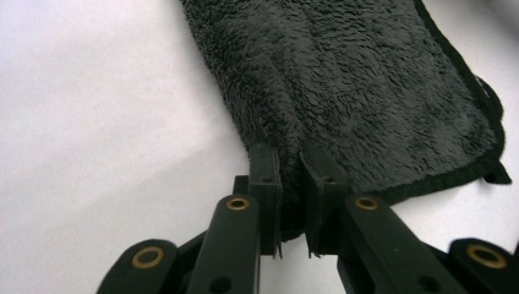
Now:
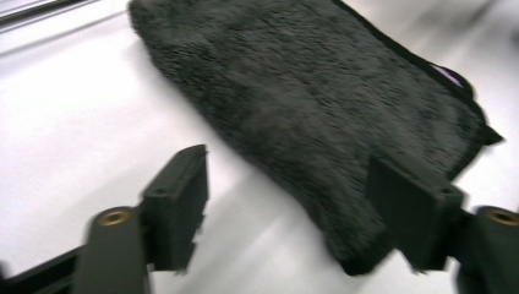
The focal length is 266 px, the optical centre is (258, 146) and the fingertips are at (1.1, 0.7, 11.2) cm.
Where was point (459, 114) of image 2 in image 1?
[474, 127]
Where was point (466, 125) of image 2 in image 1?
[477, 141]
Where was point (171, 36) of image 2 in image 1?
out of view
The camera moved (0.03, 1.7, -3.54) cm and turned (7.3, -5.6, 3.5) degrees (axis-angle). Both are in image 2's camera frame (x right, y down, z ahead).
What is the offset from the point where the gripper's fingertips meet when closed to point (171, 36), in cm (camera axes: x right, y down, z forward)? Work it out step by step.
Same point in image 1: out of view, so can't triangulate
Depth ≈ 15.6 cm
Right of the camera = (x − centre x) × depth / focal length = (171 − 258) × 15.6 / 266 = -5.1 cm
Down from the camera = (y − centre y) × depth / focal length = (36 − 146) × 15.6 / 266 = -6.5 cm
From the fingertips = (right, down, depth) − fingertips = (-5.1, -6.5, 15.6) − (1.1, 0.7, 11.2) = (-6.2, -7.2, 4.4) cm
If I closed now, would that point be between the fingertips? no
